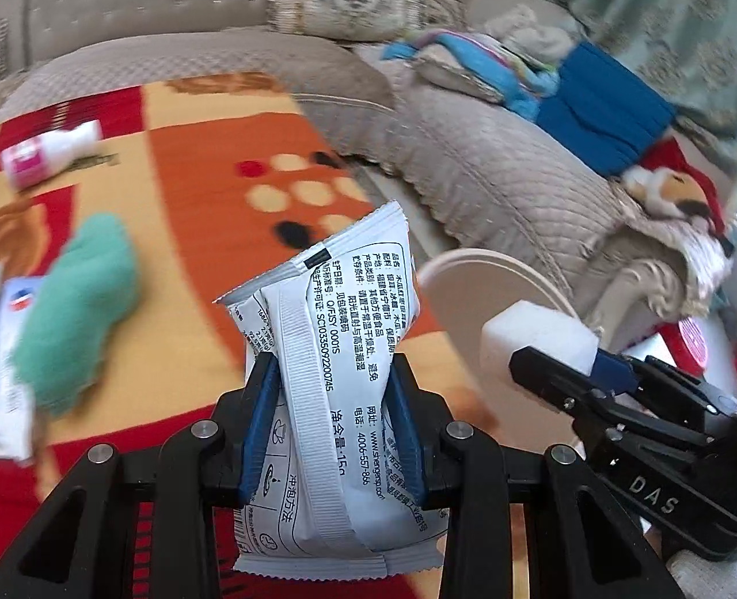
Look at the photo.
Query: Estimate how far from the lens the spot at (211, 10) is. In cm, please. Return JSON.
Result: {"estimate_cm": 96.5}
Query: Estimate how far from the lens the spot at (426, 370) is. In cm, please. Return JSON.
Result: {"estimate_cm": 22.0}
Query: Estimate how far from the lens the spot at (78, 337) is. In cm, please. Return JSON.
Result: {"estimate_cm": 14.1}
